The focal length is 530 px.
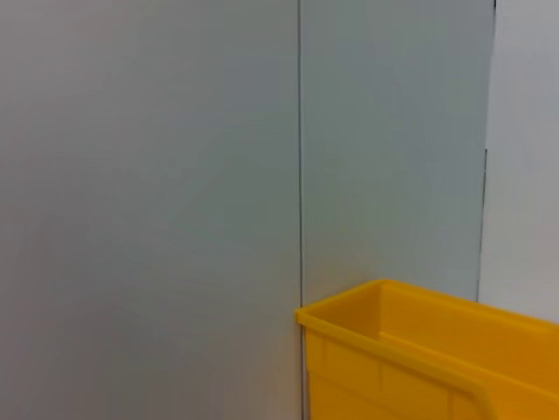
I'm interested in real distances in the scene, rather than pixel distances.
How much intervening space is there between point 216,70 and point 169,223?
0.387ft

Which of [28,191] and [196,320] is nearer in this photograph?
[28,191]

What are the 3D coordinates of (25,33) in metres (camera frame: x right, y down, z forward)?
(-0.137, -0.099, 0.298)

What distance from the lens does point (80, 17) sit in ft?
1.04

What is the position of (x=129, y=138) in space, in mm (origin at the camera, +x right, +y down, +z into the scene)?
(-94, -49, 351)

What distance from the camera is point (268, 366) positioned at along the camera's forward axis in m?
0.48

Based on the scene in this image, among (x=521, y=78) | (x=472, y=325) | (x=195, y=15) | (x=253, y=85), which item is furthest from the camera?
(x=521, y=78)

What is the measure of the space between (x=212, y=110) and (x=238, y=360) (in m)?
0.21

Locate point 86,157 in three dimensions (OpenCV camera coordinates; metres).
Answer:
(-0.116, -0.034, 0.332)

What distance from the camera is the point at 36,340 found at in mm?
326

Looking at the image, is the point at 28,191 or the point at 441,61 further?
the point at 441,61

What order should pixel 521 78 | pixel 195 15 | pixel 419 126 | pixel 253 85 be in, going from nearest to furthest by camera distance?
pixel 195 15 → pixel 253 85 → pixel 419 126 → pixel 521 78

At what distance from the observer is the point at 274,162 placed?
0.45m

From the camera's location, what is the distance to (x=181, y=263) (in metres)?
0.40

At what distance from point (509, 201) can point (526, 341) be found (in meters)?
0.32

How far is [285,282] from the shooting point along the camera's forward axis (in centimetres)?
48.1

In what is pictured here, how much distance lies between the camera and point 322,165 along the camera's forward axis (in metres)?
0.50

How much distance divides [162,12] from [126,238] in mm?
152

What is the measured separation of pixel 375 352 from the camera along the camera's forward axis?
0.43m

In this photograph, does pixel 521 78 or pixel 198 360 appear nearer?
pixel 198 360

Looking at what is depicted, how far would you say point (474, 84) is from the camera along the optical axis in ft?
2.28

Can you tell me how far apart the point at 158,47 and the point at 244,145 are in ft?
0.34

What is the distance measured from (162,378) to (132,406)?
1.11 inches
